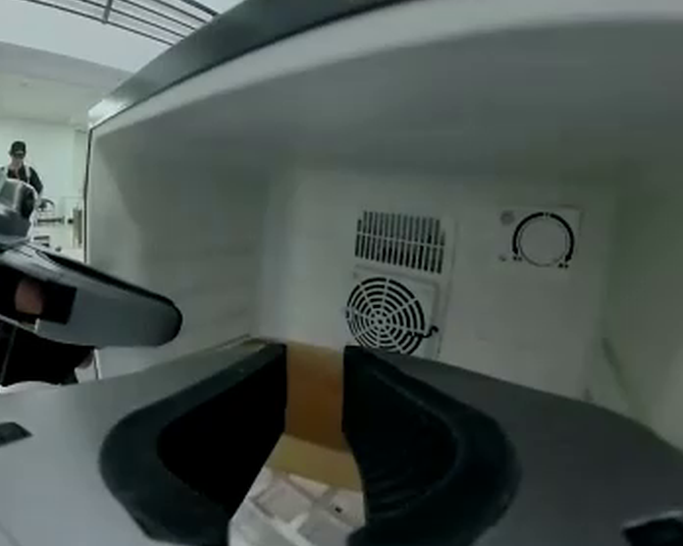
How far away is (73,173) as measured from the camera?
3.75 metres

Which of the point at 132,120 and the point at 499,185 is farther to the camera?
the point at 499,185

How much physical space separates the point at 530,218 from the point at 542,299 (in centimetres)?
6.1

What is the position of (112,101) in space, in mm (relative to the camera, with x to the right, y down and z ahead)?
(-152, -108, 140)

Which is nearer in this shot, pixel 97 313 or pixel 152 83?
pixel 152 83

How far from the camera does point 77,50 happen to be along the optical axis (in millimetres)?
1821

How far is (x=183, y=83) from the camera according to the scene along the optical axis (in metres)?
0.09

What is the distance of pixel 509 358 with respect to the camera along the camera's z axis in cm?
23.5

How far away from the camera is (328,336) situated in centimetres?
34.0

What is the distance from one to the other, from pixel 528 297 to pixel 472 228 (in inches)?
2.74

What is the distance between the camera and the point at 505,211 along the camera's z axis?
0.21 metres

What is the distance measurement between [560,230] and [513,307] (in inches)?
2.69

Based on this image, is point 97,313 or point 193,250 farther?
point 193,250

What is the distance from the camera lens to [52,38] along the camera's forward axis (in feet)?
5.08

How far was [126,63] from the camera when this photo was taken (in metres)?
2.33

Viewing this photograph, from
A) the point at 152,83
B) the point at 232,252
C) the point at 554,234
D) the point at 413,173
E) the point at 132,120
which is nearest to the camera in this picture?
the point at 152,83

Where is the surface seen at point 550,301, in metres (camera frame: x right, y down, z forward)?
(0.158, 0.027, 0.209)

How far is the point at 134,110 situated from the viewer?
4.61 inches

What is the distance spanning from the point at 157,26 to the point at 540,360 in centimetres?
450.5

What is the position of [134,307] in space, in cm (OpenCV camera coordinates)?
(-10.8, 2.3, 13.8)

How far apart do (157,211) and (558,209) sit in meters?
0.34

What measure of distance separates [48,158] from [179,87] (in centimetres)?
603.6

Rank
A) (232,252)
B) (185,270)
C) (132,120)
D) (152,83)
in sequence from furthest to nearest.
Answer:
(232,252)
(185,270)
(132,120)
(152,83)
